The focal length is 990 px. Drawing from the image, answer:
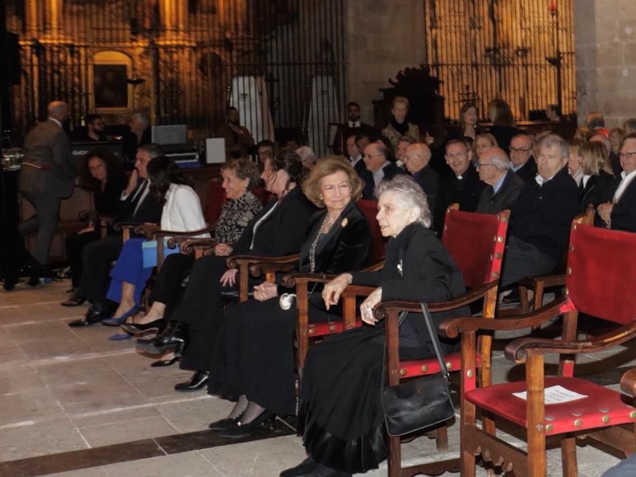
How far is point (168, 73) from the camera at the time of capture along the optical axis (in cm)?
1829

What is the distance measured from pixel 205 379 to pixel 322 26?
12.5 m

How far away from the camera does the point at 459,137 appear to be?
8.02 m

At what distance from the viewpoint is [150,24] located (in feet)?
61.0

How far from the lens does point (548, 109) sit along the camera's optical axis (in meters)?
14.9

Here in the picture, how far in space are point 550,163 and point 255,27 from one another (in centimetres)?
1344

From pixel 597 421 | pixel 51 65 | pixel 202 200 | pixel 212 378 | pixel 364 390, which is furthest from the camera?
pixel 51 65

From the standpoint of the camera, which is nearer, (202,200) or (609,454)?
(609,454)

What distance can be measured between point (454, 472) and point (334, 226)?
1.25 meters

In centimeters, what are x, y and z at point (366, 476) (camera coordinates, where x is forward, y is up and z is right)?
(365, -88, 18)

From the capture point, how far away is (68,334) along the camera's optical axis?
637cm

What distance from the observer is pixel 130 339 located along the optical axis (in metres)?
6.17

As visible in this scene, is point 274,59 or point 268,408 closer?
point 268,408

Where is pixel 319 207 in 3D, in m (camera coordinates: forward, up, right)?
(5.05, 0.16, 0.01)

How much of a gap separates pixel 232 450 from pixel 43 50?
14.1 metres

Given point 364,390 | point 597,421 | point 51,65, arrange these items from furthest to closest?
point 51,65 > point 364,390 > point 597,421

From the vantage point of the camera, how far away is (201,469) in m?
3.77

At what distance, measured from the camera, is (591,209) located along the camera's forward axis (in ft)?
14.4

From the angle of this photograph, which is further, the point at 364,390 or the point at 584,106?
the point at 584,106

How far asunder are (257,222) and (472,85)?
41.7 feet

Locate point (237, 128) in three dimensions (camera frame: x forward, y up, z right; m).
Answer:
(12.72, 1.41, -1.03)

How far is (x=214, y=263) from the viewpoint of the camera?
5177mm

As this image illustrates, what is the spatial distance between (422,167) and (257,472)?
3053mm
